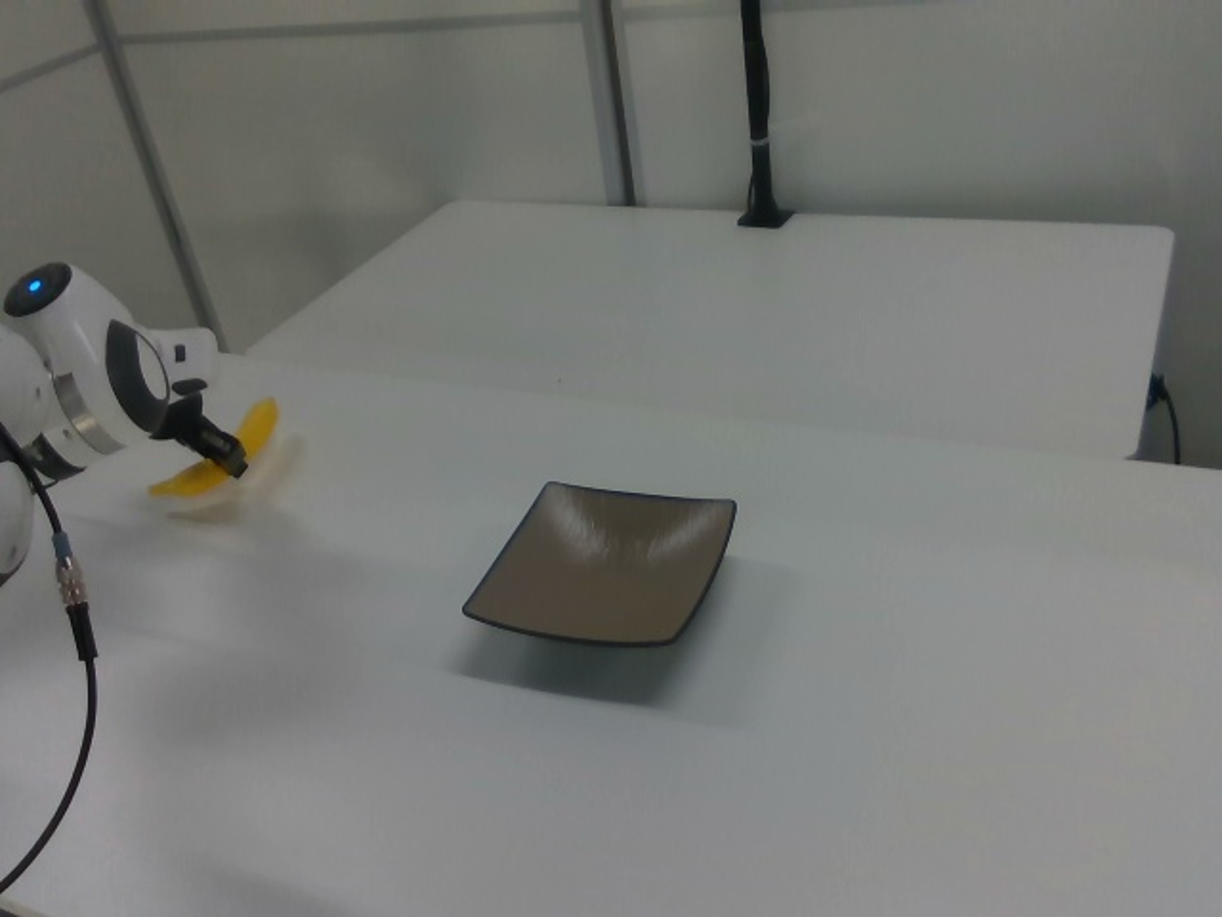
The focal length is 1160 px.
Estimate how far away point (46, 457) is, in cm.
104.5
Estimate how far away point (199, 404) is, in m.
1.244
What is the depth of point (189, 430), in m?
1.241
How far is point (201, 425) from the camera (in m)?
1.251
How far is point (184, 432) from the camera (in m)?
1.238
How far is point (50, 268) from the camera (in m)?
1.071
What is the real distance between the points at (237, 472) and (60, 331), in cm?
33.5
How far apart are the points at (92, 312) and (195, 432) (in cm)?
21.4
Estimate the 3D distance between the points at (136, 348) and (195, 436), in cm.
19.8
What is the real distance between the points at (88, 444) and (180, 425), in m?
0.179
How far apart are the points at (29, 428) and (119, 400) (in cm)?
19.9
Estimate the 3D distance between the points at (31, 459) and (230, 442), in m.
0.245
